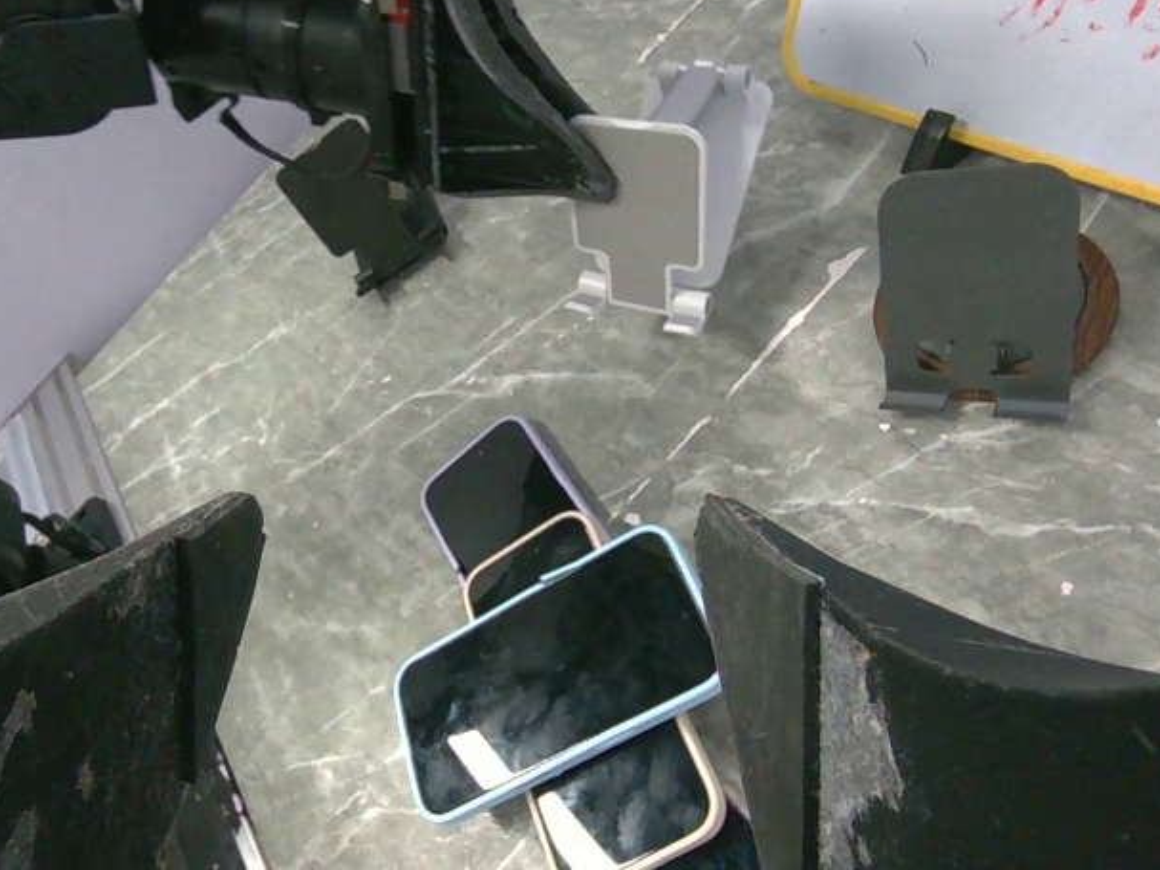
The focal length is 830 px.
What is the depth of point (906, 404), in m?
0.352
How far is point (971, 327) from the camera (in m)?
0.330
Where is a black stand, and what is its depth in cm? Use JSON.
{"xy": [373, 218], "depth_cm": 54.6}
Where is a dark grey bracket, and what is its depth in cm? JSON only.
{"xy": [975, 224], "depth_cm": 31.1}
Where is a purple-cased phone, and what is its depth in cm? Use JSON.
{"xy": [509, 482], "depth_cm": 43.5}
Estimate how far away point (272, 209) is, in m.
0.707
